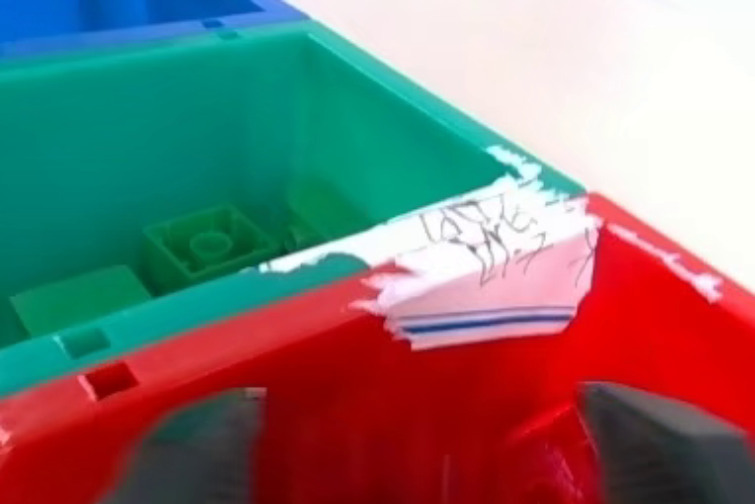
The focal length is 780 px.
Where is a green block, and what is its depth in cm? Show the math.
Pixel: (72, 301)
Endpoints: (18, 317), (139, 282)
Apparent size = √((139 - 18)² + (317 - 282)²) = 126 px
Real size ≈ 3.5 cm
Distance = focal length · real size / apparent size = 780 · 3.5 / 126 = 21.7 cm
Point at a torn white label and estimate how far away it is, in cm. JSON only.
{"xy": [489, 261], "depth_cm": 16.2}
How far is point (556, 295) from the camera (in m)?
0.178
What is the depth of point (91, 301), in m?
0.227
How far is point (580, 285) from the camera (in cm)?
18.2
